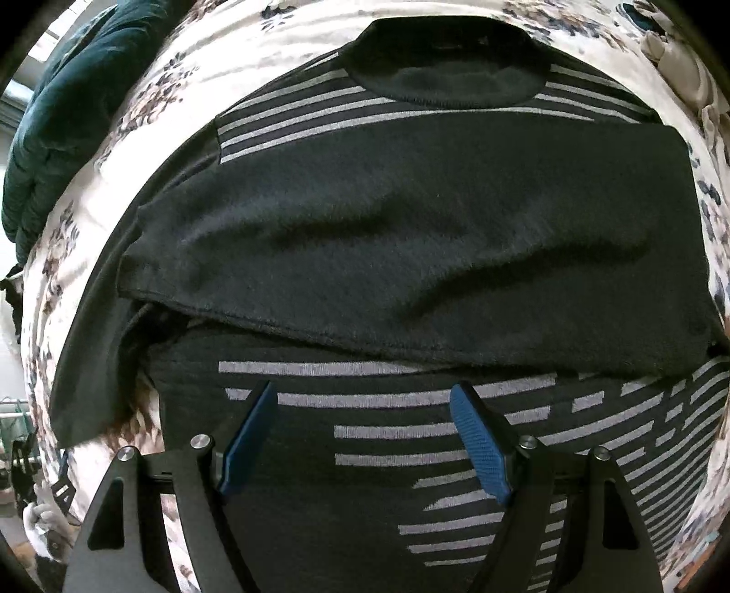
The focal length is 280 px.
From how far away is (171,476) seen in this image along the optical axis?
0.187ft

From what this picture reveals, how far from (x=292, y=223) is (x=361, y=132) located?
0.273 feet

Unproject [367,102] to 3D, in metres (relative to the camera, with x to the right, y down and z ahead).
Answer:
(0.003, -0.155, 0.171)

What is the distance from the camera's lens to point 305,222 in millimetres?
163

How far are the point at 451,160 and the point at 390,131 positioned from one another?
48mm

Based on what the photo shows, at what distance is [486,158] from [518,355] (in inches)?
4.90

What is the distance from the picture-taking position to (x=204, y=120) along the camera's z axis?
19.0 centimetres

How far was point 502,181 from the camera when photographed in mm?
148

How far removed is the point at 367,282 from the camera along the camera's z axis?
15.7 centimetres

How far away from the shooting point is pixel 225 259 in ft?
0.56

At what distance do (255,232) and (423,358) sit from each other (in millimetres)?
129

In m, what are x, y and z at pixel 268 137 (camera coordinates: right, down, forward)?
(-0.073, -0.131, 0.179)

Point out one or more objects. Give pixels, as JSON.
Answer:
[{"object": "bed cover", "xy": [150, 105]}, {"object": "black sweater", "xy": [365, 434]}, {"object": "dark green quilted garment", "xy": [59, 123]}]

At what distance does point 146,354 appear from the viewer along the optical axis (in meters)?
0.18

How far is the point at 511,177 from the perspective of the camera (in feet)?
0.48
